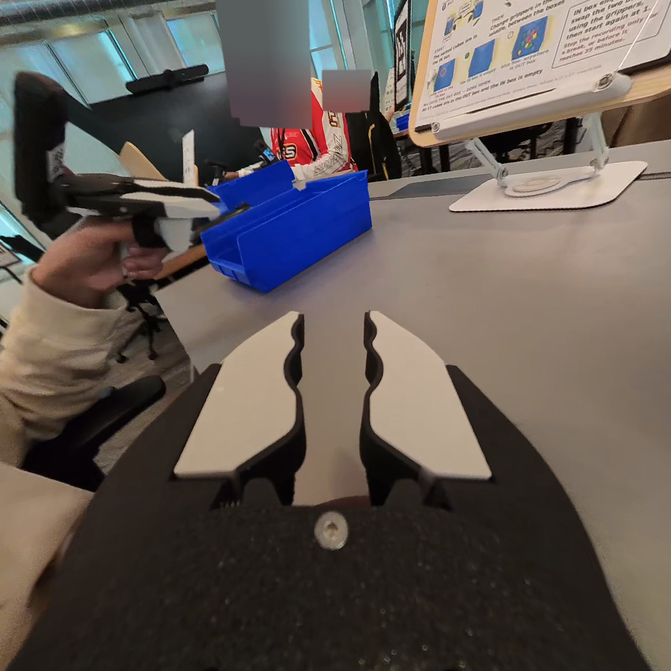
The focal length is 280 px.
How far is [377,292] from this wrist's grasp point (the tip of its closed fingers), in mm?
230

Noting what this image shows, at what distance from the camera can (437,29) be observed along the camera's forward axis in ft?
1.366

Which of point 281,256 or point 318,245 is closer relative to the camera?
point 281,256

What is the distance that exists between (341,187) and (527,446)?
0.508 meters

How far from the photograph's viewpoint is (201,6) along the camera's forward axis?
380.3 centimetres

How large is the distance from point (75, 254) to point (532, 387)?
1.453ft

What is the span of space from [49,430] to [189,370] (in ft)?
5.301

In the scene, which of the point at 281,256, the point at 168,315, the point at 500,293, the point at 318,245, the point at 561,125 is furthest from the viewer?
the point at 561,125

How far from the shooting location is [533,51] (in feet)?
1.067

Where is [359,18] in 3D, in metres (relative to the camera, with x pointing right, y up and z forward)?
(0.421, 5.502, 4.884)

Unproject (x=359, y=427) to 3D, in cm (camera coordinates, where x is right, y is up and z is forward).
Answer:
(1.8, -6.9, 21.2)

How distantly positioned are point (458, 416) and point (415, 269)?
333mm

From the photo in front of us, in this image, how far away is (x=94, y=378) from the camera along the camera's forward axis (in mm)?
370

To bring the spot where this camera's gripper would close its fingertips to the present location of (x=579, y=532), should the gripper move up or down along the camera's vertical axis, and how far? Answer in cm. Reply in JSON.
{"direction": "down", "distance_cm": 4.6}

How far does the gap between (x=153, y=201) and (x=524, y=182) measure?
21.62 inches

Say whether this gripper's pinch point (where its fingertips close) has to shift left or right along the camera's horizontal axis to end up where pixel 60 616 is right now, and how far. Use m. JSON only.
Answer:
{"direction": "left", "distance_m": 0.041}

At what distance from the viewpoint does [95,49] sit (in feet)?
11.483

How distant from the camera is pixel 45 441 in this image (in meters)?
0.367

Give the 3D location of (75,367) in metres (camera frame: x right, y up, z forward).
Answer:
(-0.313, -0.038, 0.339)

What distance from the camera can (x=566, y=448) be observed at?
0.516ft

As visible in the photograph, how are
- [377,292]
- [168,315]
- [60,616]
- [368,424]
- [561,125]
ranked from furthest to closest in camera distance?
1. [561,125]
2. [168,315]
3. [377,292]
4. [368,424]
5. [60,616]

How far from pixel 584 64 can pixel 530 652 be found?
1.553 ft

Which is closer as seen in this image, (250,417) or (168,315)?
(250,417)

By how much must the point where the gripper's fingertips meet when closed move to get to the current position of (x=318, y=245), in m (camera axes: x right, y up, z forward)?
(-0.030, 0.151, 0.359)

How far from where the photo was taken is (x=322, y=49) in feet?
16.281

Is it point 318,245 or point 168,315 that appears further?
point 168,315

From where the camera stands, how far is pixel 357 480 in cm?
18.1
